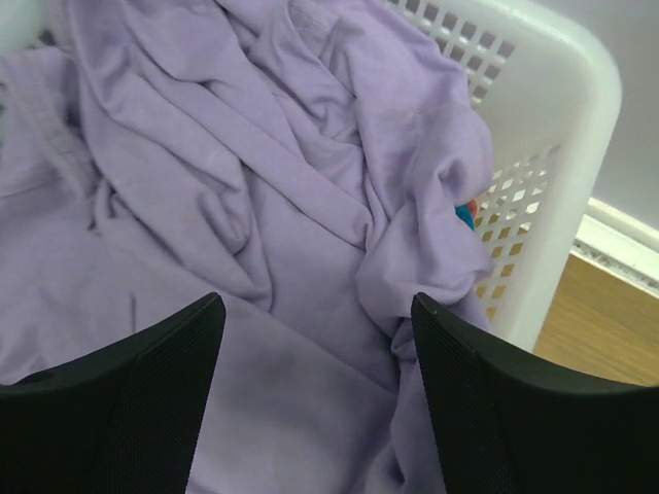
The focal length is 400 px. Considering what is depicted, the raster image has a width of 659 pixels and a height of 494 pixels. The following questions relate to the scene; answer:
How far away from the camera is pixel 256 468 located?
0.571 ft

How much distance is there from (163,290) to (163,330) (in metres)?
0.08

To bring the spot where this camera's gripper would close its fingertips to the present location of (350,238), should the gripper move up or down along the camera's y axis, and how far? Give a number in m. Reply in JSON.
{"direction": "up", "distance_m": 0.023}

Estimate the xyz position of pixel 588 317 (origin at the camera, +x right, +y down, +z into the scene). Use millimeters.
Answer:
(168, 42, 261)

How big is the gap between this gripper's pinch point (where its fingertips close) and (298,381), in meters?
0.04

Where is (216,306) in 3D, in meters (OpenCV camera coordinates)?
(-0.041, 0.019, 0.142)

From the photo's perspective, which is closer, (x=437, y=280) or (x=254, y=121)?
(x=437, y=280)

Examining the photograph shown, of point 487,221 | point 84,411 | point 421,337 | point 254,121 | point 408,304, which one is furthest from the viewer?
point 487,221

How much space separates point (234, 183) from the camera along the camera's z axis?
18.2cm

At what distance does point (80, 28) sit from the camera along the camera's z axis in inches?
7.30

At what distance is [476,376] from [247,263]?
113mm

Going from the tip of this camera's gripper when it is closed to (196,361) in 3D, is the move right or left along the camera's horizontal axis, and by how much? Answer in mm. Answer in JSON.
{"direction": "left", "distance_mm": 35}

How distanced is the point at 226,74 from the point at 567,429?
203 mm

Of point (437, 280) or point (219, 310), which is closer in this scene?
point (219, 310)

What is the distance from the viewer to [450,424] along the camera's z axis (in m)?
0.10

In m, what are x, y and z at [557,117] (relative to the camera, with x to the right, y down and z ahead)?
(0.107, -0.064, 0.190)

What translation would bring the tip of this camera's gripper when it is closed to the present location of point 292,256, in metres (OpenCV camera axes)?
(-0.012, -0.014, 0.031)

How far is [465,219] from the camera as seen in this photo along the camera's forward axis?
212 mm

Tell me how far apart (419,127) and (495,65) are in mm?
53

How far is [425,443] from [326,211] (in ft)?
0.35

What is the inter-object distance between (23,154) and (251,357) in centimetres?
14.2

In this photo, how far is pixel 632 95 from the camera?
7.96 inches

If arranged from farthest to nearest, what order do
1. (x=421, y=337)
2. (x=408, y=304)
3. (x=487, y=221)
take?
(x=487, y=221) > (x=408, y=304) > (x=421, y=337)

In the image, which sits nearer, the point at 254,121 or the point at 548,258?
the point at 548,258

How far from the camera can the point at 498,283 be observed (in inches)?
6.69

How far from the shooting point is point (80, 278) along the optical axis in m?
0.20

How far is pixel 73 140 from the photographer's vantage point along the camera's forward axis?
0.602 feet
